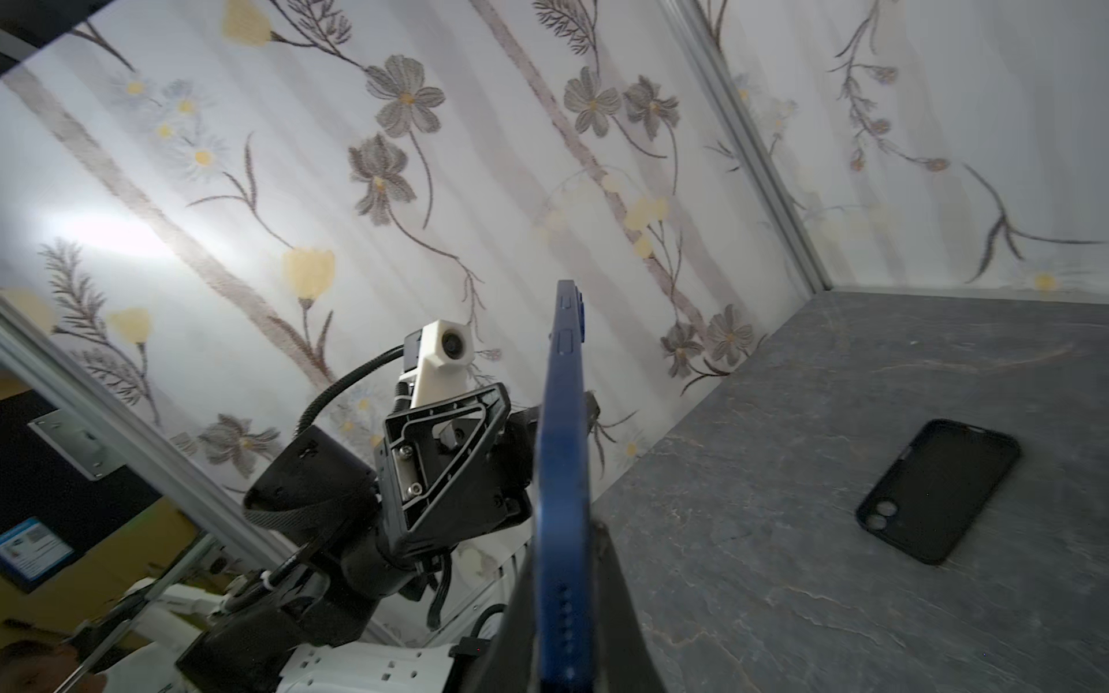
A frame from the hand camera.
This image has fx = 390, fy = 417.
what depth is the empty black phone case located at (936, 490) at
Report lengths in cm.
Approximately 38.5 centimeters.
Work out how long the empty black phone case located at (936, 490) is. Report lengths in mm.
I'd guess 152 millimeters.
